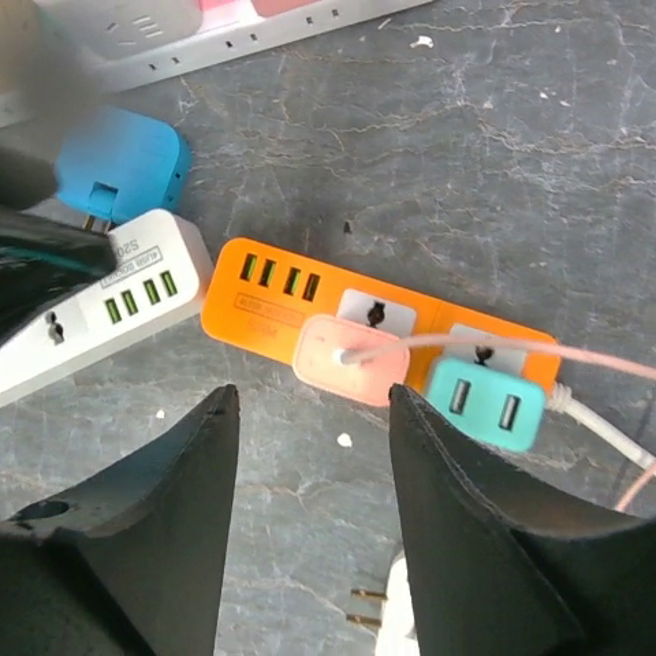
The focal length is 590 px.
When the orange power strip at pixel (276,287) and the long white power strip at pixel (151,294) are compared by distance to the fingertips, the closer is the orange power strip.
Relative to the gripper, the teal plug at pixel (489,402) is on the right.
The distance from the camera to the pink plug at pixel (332,335) is twenty-two centimetres.
